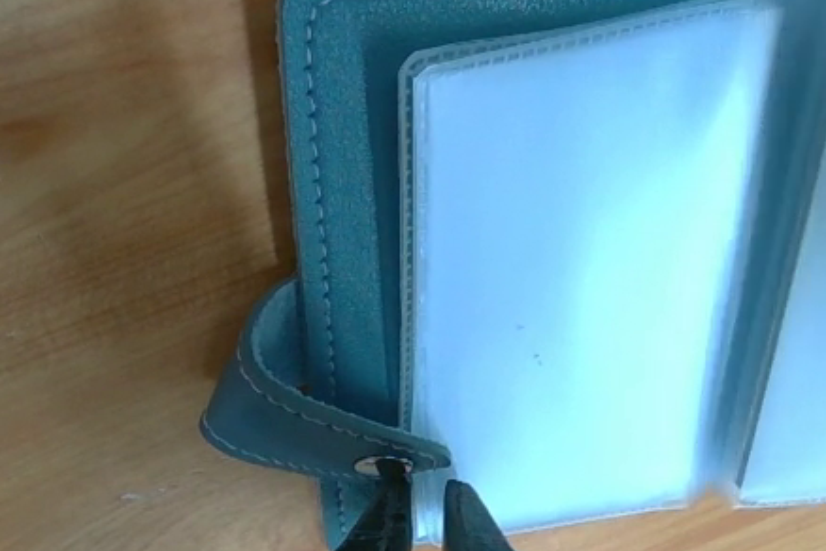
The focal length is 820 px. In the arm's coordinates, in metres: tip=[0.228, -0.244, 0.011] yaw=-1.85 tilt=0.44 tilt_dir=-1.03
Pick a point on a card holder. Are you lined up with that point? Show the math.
Card holder: pixel (370, 12)
Where the gripper would land: (416, 475)
Error right in the picture ≈ -0.009 m
Error up in the picture ≈ 0.081 m
Picture right, in the arm's axes = (cos(yaw), sin(yaw)) = (cos(-1.85), sin(-1.85)) = (-0.276, -0.961)
Picture up, in the arm's axes = (-sin(yaw), cos(yaw)) = (0.961, -0.276)
Move = error right × picture right + error up × picture up = -0.009 × (-0.276, -0.961) + 0.081 × (0.961, -0.276) = (0.080, -0.014) m
New position = tip + move = (0.228, -0.244) + (0.080, -0.014) = (0.308, -0.258) m
Distance to move = √(0.080² + (-0.014)²) = 0.081 m
Lined up (within 0.02 m)? 0.081 ≥ 0.02, so no
